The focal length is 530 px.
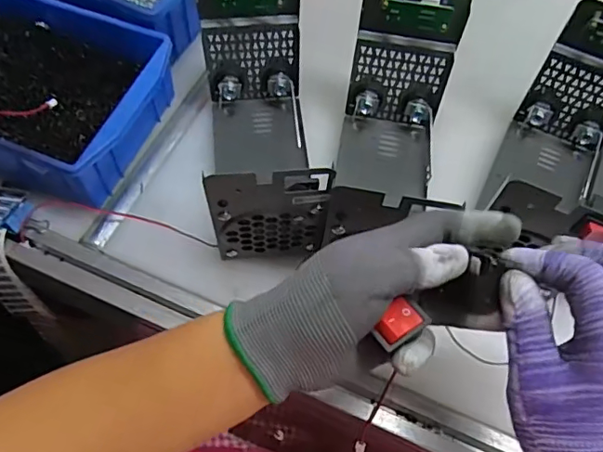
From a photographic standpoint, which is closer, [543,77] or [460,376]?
[460,376]

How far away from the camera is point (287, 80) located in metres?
0.551

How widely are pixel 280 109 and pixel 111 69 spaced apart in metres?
0.176

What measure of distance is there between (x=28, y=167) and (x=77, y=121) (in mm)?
65

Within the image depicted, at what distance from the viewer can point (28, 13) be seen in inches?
21.89

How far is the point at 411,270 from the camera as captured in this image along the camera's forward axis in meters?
0.278

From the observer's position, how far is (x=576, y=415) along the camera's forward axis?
261 millimetres

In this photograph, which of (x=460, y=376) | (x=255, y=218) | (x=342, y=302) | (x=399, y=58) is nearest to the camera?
(x=342, y=302)

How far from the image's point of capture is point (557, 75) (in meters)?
0.521

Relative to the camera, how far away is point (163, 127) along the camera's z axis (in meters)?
0.575

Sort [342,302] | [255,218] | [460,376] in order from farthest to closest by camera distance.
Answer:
[460,376], [255,218], [342,302]

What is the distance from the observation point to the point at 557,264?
0.285 m

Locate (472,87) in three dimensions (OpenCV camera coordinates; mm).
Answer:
(251, -200, 792)

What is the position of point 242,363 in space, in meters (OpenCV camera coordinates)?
(-0.032, 0.075, 0.283)

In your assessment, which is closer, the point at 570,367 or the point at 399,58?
the point at 570,367

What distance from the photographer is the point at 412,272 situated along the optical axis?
278mm

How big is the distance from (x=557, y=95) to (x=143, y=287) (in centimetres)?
43.8

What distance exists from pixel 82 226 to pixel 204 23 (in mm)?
225

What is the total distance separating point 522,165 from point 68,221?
0.454 m

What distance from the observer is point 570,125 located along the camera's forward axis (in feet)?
1.812

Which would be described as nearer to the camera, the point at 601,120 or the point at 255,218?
the point at 255,218

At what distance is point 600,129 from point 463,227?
0.313 meters

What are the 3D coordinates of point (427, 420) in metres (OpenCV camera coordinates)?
(0.108, 0.167, 0.439)
